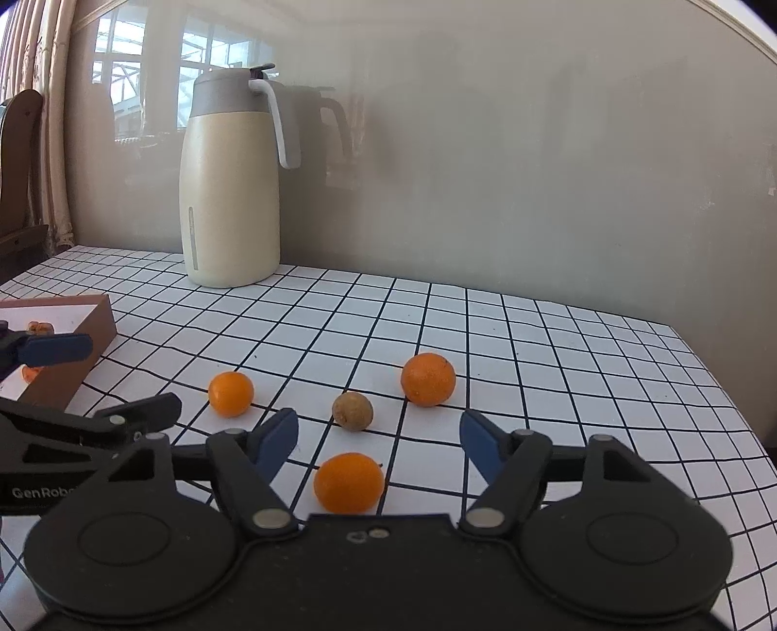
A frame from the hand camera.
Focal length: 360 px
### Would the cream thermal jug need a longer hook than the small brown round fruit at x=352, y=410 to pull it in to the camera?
yes

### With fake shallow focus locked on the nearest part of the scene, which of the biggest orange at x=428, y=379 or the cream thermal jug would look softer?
the cream thermal jug

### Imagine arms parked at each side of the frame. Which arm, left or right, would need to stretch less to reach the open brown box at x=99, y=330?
left

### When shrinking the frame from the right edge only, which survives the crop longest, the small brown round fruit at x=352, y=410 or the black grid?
the small brown round fruit

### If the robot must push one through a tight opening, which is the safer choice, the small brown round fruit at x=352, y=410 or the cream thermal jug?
the small brown round fruit

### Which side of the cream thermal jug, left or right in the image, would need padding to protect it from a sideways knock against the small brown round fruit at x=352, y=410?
right

